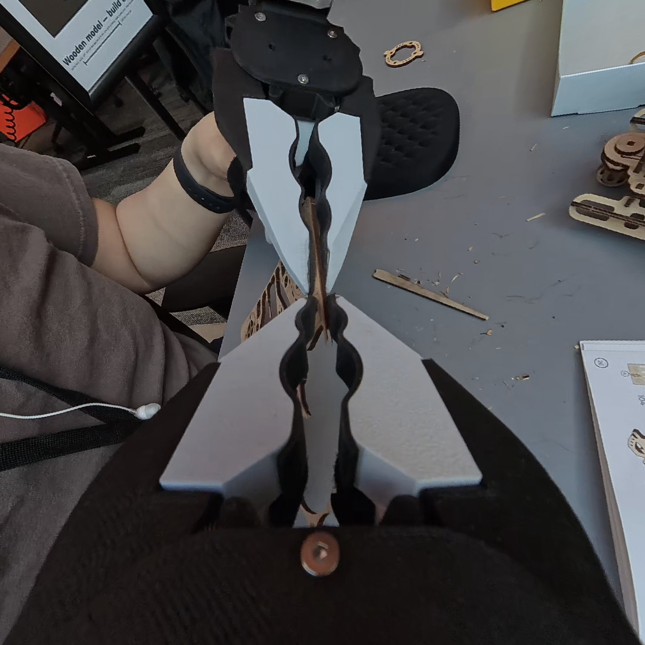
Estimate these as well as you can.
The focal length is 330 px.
Of point [344, 373] and point [422, 267], the more remote from the camera is point [422, 267].
A straight line from point [27, 211] to point [59, 365] would be 15.6 centimeters long.
From the camera's viewpoint, the closer of point [625, 499] and point [27, 211] is point [625, 499].
Point [249, 75] lies at roughly 17.0 centimeters from the camera.
The photo places point [628, 231] at a depth of 20.8 centimeters.
